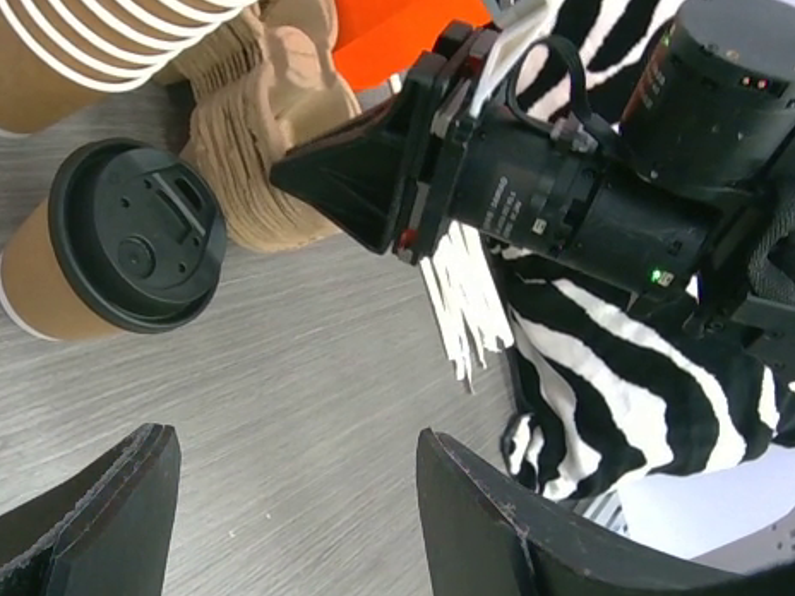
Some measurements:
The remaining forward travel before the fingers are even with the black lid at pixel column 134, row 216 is 15.0 cm.
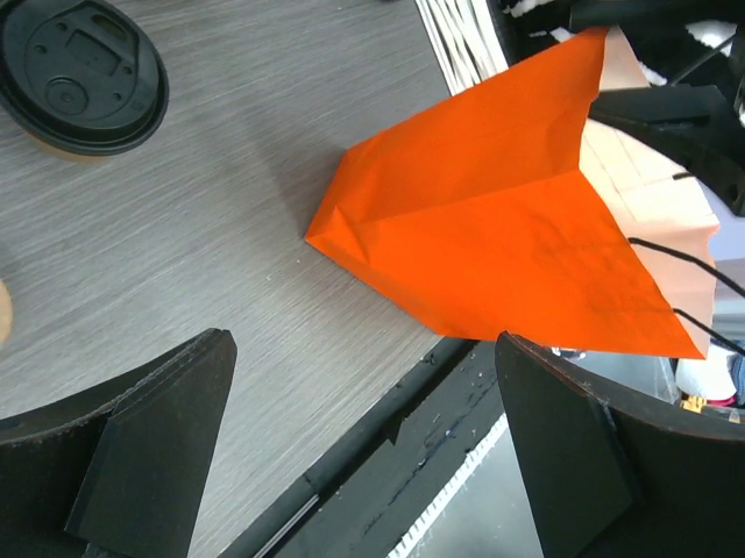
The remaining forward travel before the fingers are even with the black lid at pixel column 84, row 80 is 15.7 cm.
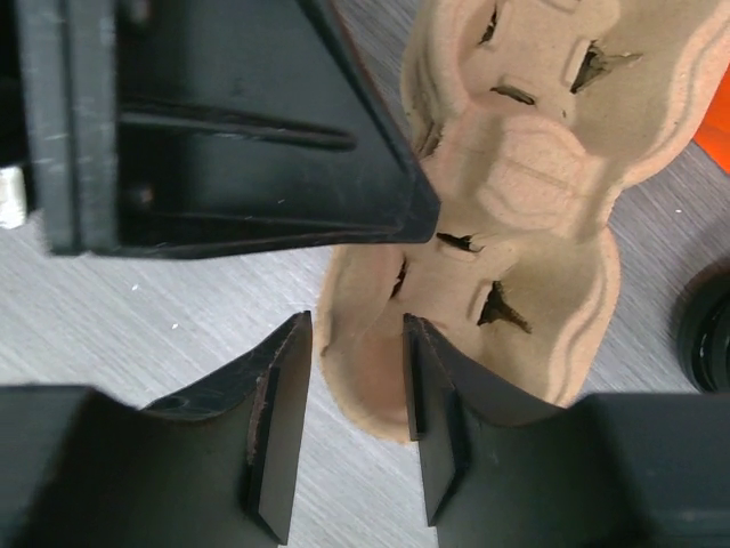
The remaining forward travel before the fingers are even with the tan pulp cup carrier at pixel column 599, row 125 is 7.3 cm.
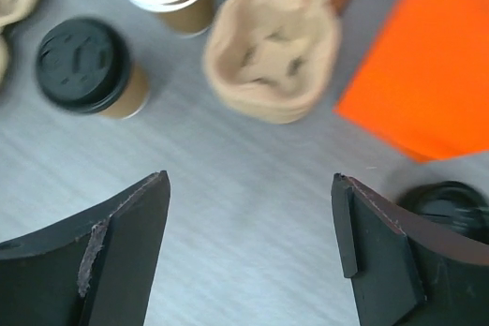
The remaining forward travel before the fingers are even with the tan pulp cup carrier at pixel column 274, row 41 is 21.8 cm.
